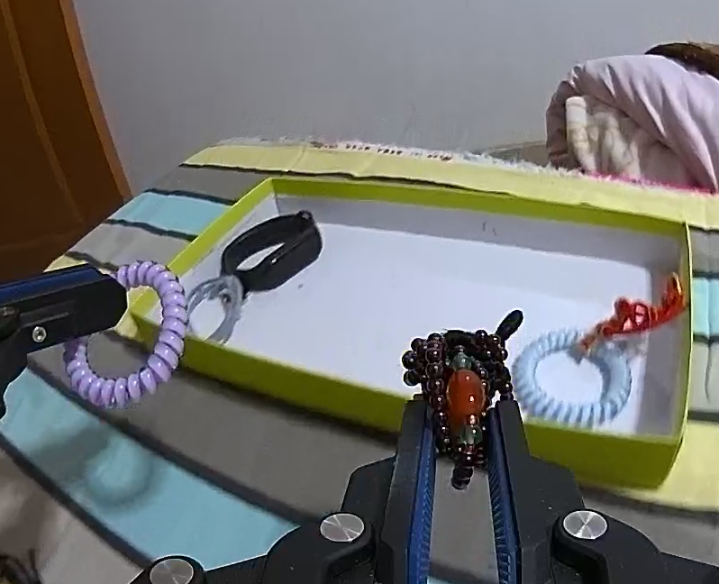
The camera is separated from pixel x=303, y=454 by 239 mm.
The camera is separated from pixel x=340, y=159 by 462 mm.
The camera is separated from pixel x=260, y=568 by 71 mm.
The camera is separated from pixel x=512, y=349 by 260 mm.
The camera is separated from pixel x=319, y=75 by 1256 mm.
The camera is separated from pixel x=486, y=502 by 203 mm.
